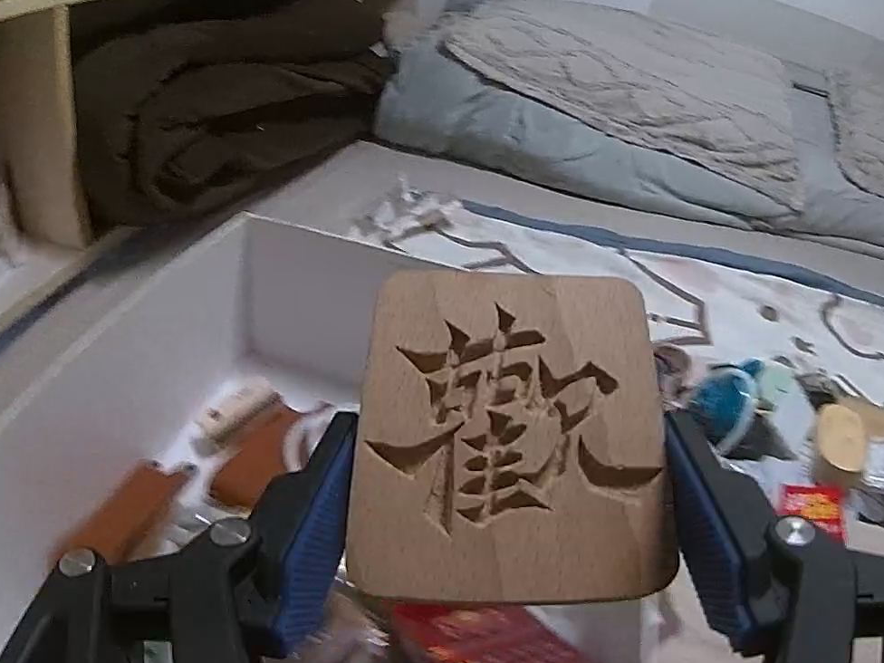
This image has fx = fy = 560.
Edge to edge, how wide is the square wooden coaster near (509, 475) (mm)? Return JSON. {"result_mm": 60}
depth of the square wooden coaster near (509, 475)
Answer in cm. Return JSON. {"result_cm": 10.1}
